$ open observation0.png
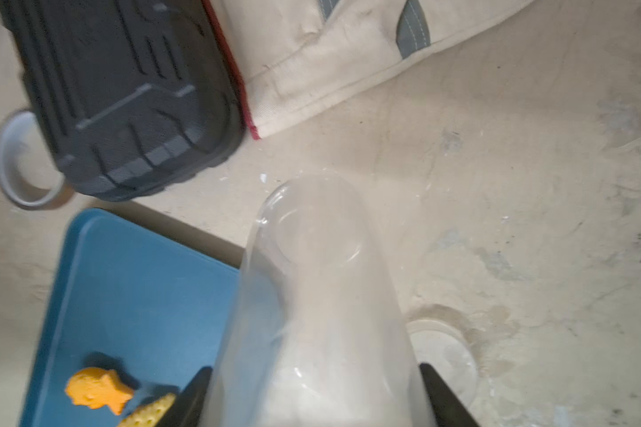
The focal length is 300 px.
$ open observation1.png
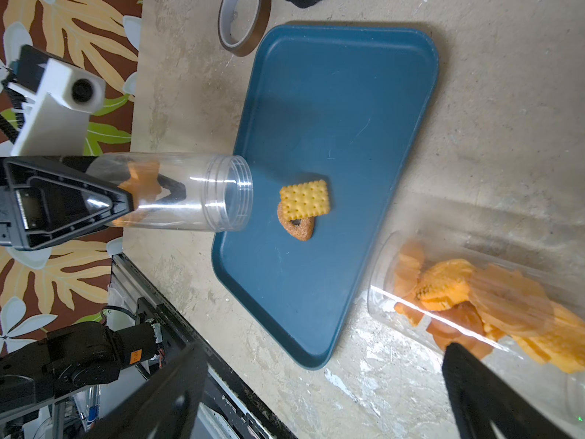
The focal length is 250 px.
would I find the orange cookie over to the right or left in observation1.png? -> right
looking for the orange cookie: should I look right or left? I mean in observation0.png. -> left
